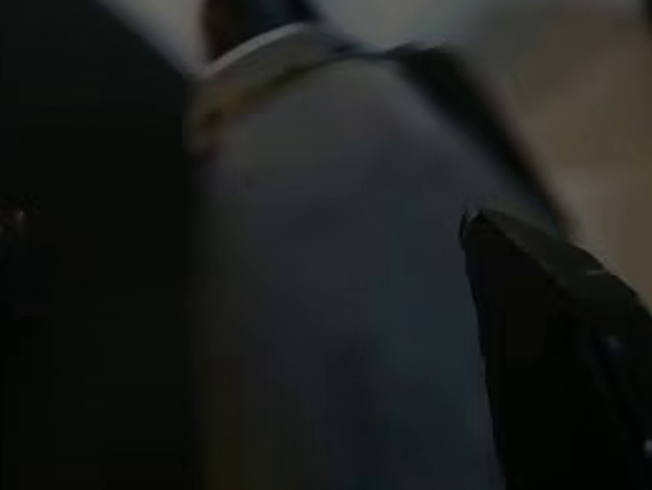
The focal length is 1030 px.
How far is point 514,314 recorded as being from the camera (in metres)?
0.10

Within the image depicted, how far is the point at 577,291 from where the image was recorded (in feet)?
0.30

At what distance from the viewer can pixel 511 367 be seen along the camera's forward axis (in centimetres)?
10.3

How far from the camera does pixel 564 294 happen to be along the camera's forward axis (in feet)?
0.30
